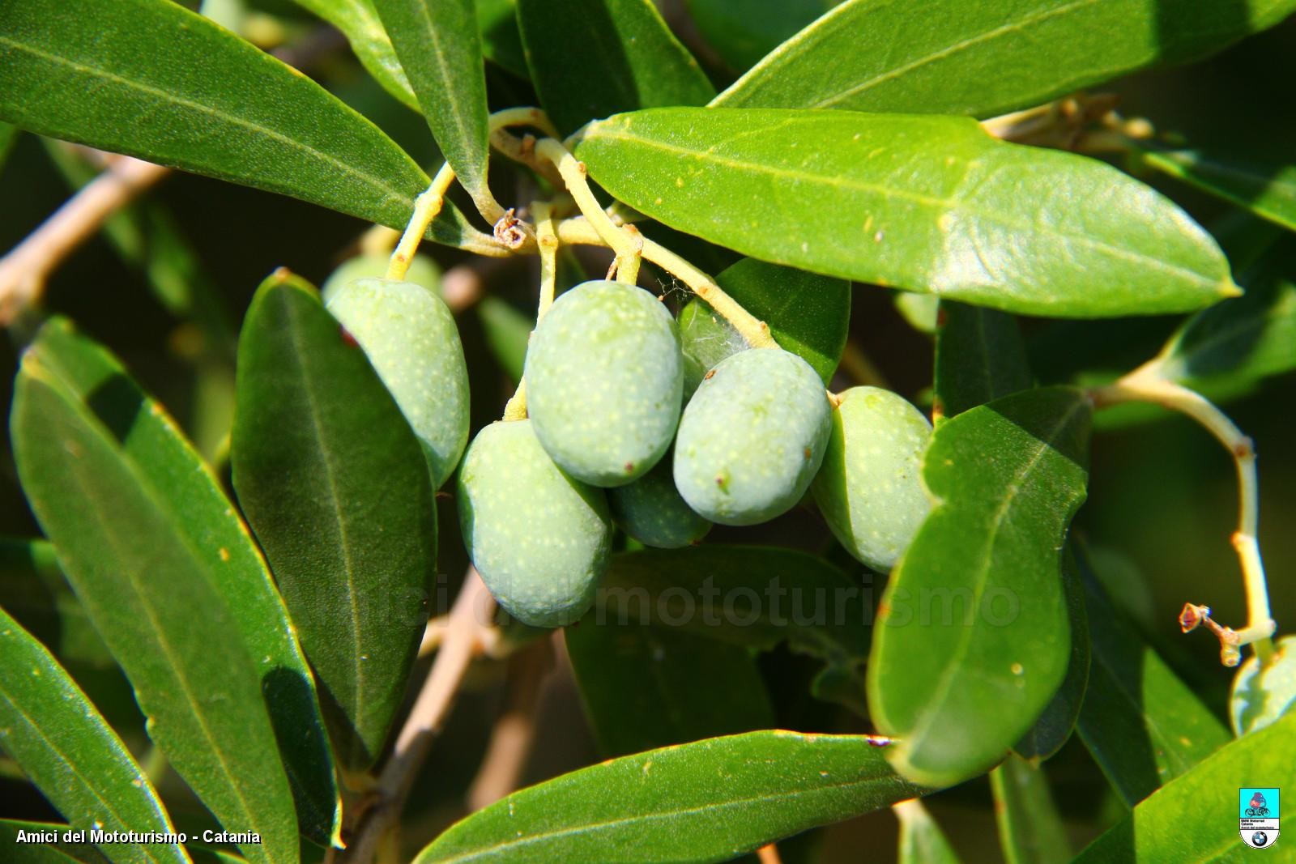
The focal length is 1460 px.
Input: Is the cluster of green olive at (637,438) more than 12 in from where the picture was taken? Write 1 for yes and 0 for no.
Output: 0
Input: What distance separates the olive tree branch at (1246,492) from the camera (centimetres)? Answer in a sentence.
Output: The olive tree branch at (1246,492) has a depth from the camera of 17.0 cm.
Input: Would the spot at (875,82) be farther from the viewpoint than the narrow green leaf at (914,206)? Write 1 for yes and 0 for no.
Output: 1
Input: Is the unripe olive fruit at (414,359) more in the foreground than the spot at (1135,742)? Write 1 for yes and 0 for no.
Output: 1
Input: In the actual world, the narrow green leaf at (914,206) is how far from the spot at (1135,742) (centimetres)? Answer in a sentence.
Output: A straight line from the narrow green leaf at (914,206) to the spot at (1135,742) would be 7.8 cm long.
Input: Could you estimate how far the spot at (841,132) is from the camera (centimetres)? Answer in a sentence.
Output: The spot at (841,132) has a depth from the camera of 14.1 cm.
